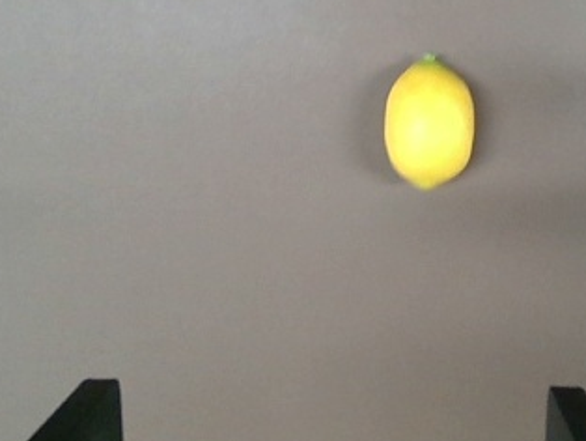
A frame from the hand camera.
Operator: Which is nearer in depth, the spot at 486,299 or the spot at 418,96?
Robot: It's the spot at 418,96.
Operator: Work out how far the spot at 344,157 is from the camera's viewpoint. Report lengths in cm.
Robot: Somewhere near 54.4 centimeters.
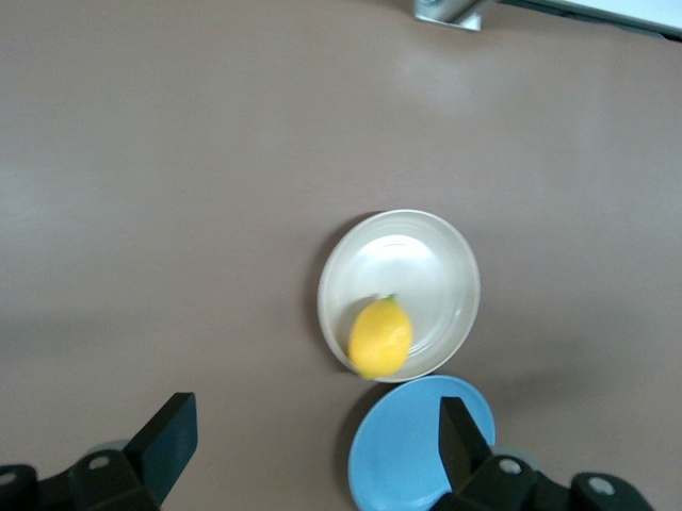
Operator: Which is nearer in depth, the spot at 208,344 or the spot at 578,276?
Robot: It's the spot at 208,344.
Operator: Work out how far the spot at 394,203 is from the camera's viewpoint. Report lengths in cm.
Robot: Somewhere near 48.0 centimeters.
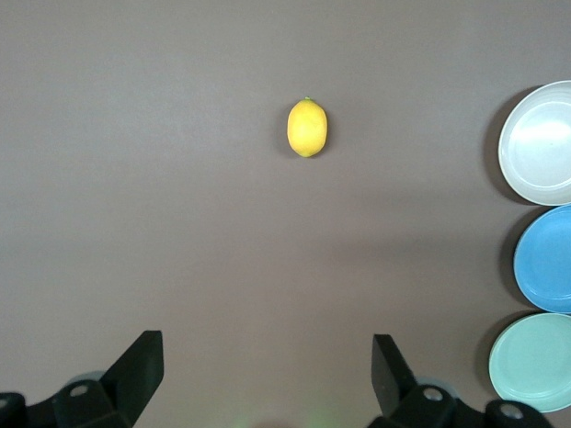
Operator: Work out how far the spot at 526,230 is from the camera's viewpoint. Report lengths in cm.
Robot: Somewhere near 59.0 centimeters.
